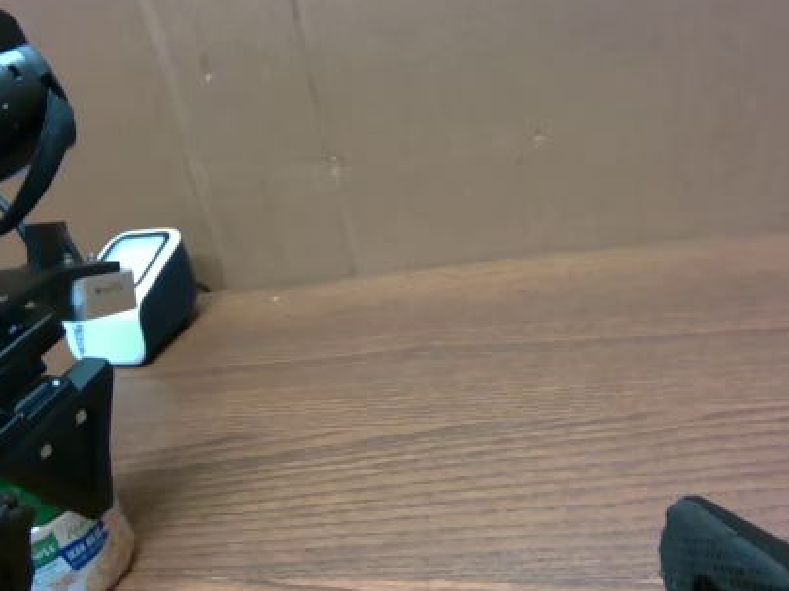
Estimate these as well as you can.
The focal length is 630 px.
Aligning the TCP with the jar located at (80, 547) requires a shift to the left.
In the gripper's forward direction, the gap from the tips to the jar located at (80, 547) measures 0.163 m.
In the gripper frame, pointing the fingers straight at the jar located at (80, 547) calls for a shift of 0.144 m left and 0.177 m down.
